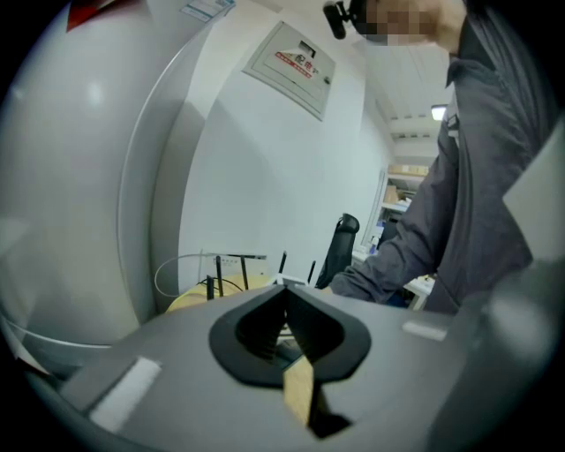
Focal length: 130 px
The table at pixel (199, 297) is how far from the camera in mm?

Roughly 362 millimetres

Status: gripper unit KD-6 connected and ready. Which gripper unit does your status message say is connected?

KD-6

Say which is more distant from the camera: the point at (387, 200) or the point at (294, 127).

The point at (387, 200)

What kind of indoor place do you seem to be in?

An office or lab

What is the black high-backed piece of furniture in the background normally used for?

Sitting on

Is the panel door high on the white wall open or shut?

The panel door on the wall is shut.

